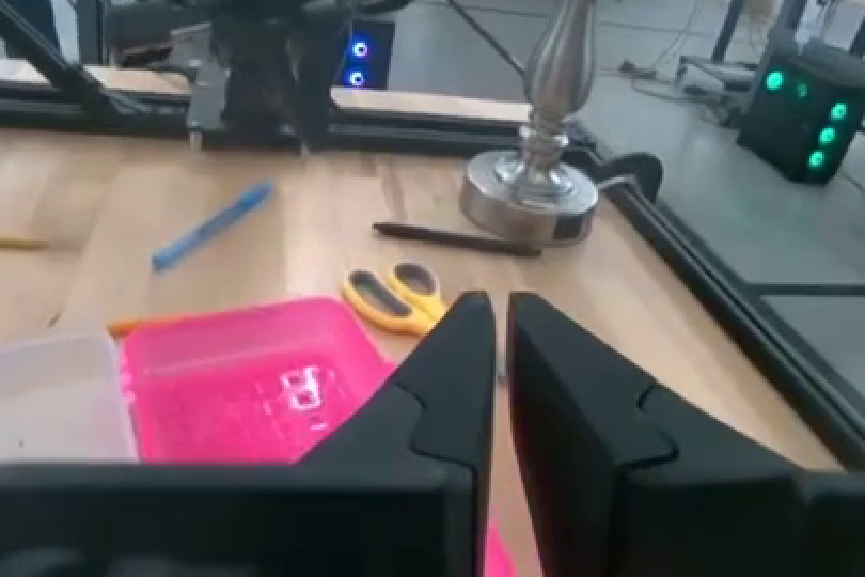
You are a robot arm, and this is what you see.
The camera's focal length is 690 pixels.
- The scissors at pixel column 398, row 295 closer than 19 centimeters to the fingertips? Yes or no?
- no
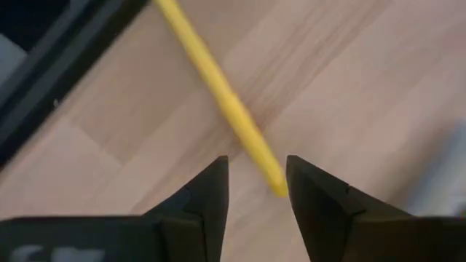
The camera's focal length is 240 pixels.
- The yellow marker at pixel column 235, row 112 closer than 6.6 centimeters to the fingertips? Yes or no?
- yes
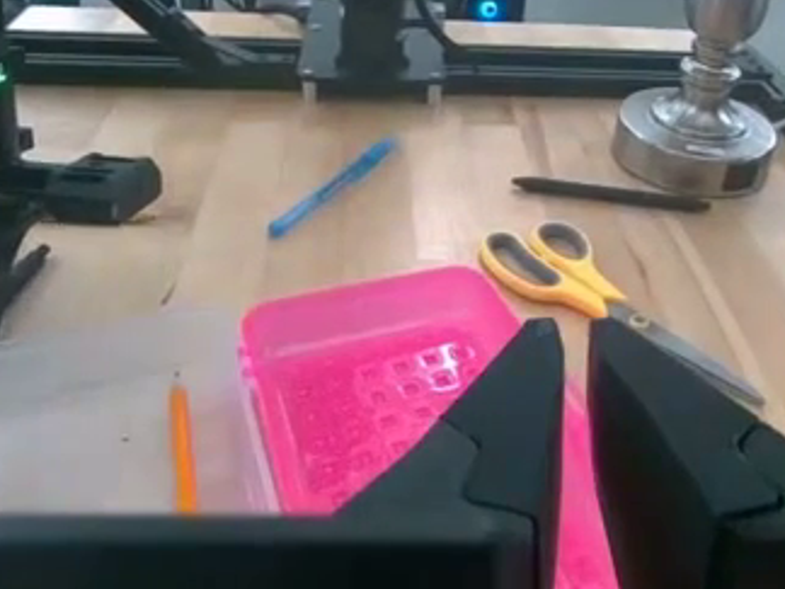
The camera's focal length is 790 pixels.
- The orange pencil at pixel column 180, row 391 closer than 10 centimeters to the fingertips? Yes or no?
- no
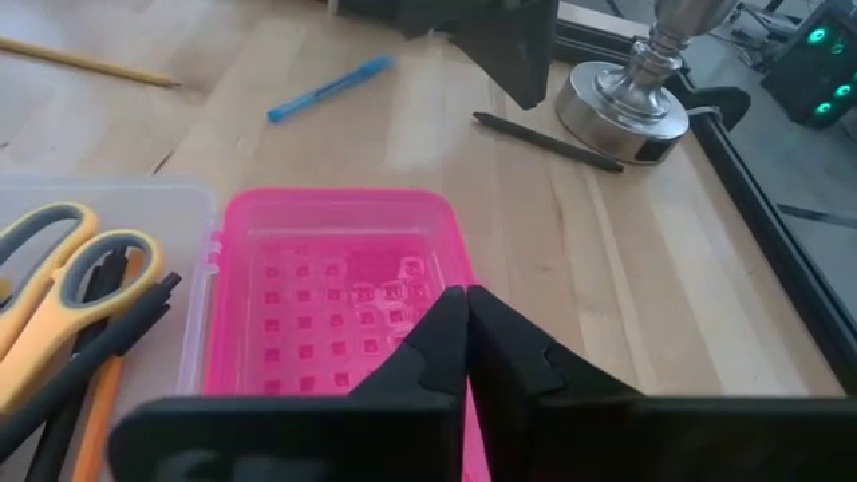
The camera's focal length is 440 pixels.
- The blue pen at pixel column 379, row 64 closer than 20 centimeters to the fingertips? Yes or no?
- no
